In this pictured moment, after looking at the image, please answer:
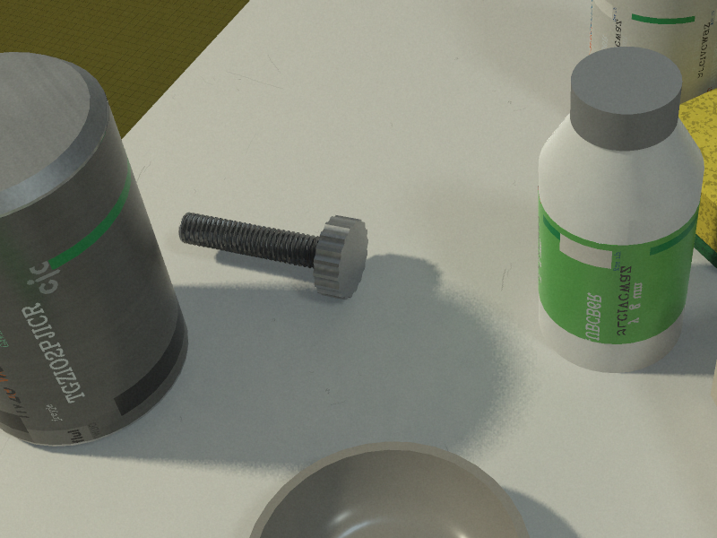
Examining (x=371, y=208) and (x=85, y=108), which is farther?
(x=371, y=208)

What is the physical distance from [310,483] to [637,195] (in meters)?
0.13

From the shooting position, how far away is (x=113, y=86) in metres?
1.69

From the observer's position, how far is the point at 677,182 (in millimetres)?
320

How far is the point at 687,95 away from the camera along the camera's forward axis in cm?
41.9

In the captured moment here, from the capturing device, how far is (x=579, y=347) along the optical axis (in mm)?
368

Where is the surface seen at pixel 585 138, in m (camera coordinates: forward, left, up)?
(0.318, -0.063, 0.036)

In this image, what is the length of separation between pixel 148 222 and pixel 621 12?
0.18 meters

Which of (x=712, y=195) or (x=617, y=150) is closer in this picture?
(x=617, y=150)

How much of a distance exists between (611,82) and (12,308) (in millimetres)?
179

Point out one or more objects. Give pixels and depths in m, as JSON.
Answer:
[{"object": "bolt", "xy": [323, 253], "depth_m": 0.389}]

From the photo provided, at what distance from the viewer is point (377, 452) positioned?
33.9 centimetres

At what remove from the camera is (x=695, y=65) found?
16.12 inches

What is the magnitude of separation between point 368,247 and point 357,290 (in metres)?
0.02

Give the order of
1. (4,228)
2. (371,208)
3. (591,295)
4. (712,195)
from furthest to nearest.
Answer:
(371,208)
(712,195)
(591,295)
(4,228)

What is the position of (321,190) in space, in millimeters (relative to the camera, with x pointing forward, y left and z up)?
(448, 15, 31)

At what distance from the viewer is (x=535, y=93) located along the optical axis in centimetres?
47.3

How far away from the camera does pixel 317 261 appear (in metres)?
0.39
